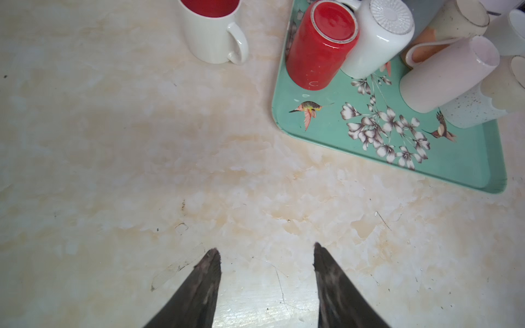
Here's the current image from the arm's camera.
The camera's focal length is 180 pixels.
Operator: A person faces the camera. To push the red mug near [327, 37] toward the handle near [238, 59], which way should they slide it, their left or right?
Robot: right
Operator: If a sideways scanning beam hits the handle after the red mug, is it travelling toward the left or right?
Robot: left
